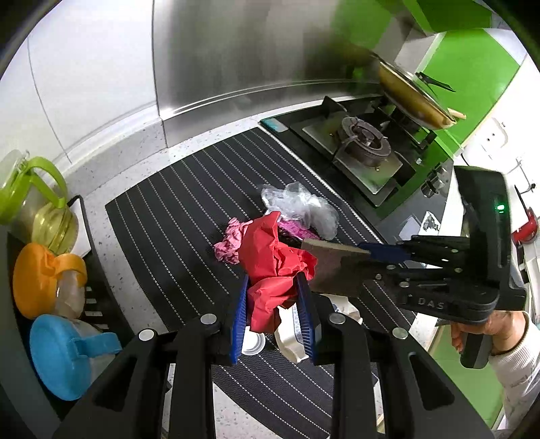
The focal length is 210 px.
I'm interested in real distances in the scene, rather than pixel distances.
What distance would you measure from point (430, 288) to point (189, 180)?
305 mm

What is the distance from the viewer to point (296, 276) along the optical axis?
11.3cm

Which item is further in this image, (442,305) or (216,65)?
(216,65)

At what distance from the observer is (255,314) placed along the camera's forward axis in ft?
0.33

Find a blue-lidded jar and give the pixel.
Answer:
(64, 354)

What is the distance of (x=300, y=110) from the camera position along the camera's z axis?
41.7 centimetres

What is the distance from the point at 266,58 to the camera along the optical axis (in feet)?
0.92

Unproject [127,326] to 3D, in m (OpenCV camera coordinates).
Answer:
(-0.164, 0.111, 0.174)

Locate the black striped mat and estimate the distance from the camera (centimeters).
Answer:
(176, 209), 25.3 centimeters

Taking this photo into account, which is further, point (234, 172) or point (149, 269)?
point (234, 172)

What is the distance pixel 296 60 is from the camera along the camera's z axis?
32.4 centimetres

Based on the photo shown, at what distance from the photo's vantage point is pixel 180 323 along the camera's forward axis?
0.635ft

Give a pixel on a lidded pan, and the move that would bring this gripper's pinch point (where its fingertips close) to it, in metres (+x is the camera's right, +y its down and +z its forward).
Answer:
[411, 98], offset (0.390, -0.399, 0.266)

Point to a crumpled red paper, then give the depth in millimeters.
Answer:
(270,256), 112 millimeters

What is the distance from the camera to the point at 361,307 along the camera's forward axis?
24.6cm

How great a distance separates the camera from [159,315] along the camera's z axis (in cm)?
19.2

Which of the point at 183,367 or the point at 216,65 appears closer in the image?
the point at 183,367

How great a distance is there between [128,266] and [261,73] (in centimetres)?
38.2

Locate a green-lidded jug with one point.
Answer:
(30, 192)

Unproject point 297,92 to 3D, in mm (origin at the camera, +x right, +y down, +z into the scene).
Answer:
(58, -315, 401)

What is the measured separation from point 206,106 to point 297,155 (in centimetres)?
17.9

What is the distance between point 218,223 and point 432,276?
239 millimetres

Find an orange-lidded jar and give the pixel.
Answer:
[44, 280]
